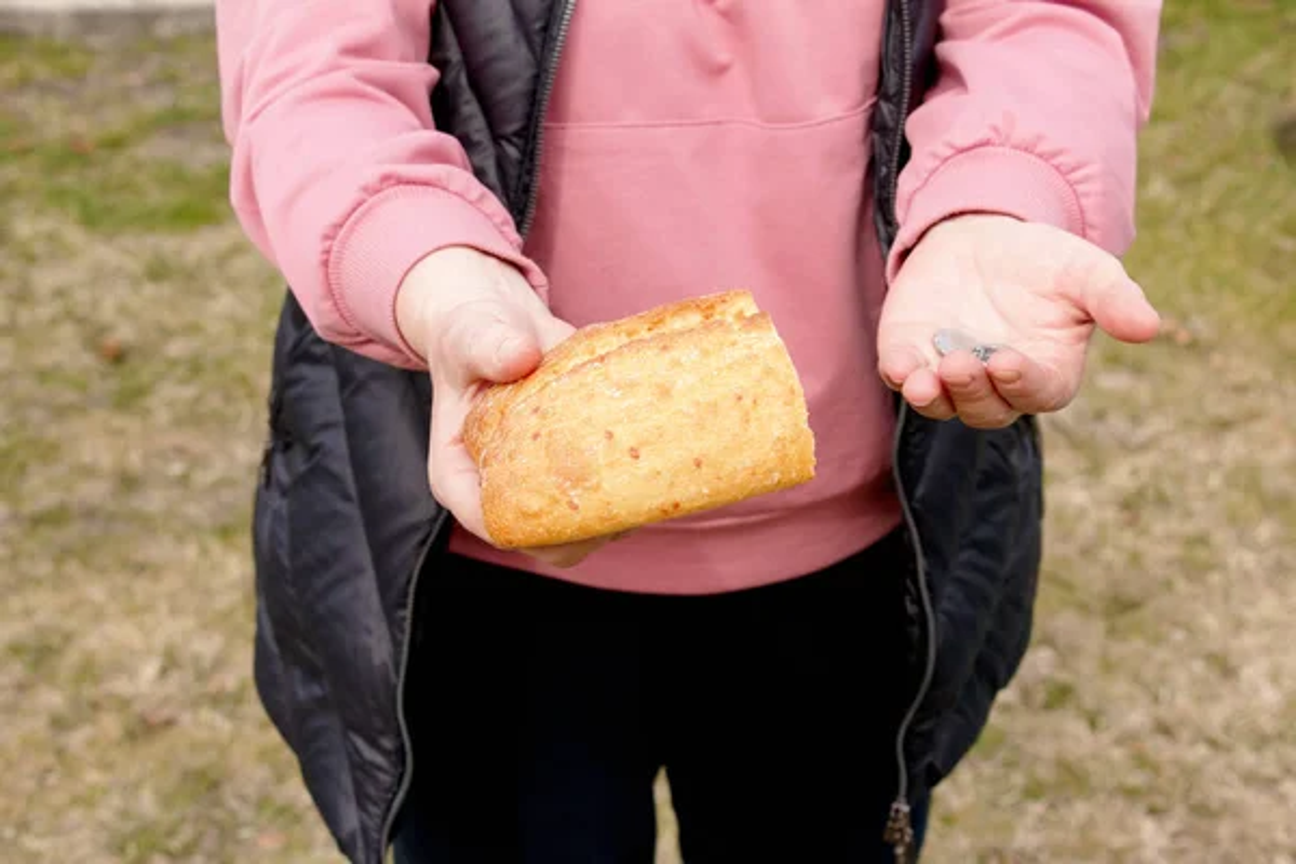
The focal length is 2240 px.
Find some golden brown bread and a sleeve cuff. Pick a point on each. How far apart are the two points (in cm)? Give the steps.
Golden brown bread: pixel (642, 426), depth ≈ 102.9 cm
Sleeve cuff: pixel (405, 247), depth ≈ 103.4 cm
Offset in the image plane ≈ 13.7 cm
Depth offset = 103.4 - 102.9 = 0.5 cm
Straight-line distance = √(offset in the image plane² + depth offset²) = √(13.7² + 0.5²) = 13.7 cm
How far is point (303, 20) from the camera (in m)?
1.063
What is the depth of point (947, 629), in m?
1.269
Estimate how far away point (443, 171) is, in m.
1.053
